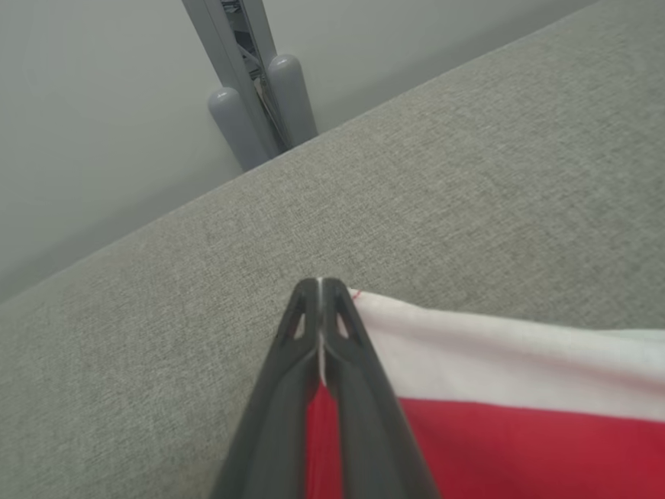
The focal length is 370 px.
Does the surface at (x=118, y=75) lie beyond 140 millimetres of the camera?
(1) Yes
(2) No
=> (1)
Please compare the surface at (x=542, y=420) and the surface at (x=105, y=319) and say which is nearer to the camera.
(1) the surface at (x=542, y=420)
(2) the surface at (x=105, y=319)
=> (1)
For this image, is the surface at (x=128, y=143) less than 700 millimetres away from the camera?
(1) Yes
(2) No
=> (1)
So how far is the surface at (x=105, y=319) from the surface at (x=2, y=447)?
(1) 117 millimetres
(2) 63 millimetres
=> (2)
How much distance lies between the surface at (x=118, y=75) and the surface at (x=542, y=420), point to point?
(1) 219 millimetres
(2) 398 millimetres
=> (2)
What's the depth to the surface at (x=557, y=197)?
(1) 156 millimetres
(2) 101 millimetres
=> (1)
